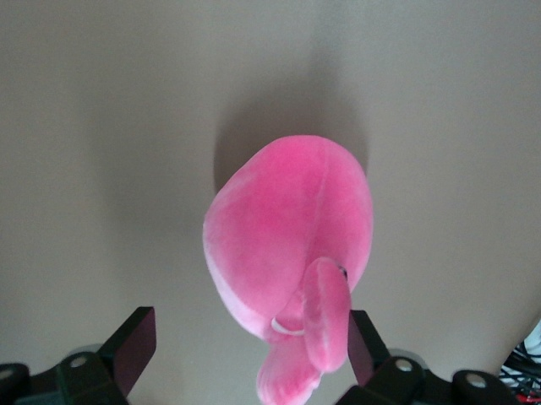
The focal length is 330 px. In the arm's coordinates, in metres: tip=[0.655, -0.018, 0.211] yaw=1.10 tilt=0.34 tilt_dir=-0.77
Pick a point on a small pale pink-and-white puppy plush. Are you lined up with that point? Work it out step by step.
Small pale pink-and-white puppy plush: at (288, 225)
Spot straight below the gripper: (267, 259)
Offset right in the picture ≈ 0.015 m
Offset up in the picture ≈ 0.022 m
Picture right, in the arm's axes = (cos(yaw), sin(yaw)) = (cos(1.10), sin(1.10)) = (0.454, 0.891)
Picture up, in the arm's axes = (-sin(yaw), cos(yaw)) = (-0.891, 0.454)
Move = offset right × picture right + offset up × picture up = 0.015 × (0.454, 0.891) + 0.022 × (-0.891, 0.454) = (-0.013, 0.023) m
New position = tip + move = (0.655, -0.018) + (-0.013, 0.023) = (0.642, 0.005) m
Length of the move = √((-0.013)² + 0.023²) = 0.026 m
Lined up (within 0.02 m)? 0.026 ≥ 0.02, so no
